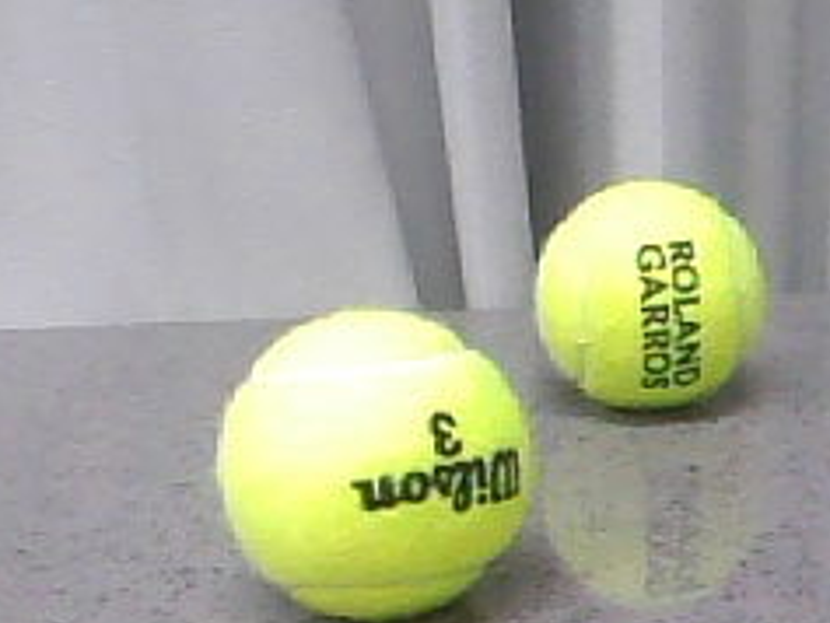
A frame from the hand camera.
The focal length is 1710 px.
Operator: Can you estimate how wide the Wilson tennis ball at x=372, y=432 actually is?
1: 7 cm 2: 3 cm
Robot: 1
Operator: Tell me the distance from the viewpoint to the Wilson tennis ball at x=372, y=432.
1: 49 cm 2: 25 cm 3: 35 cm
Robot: 3
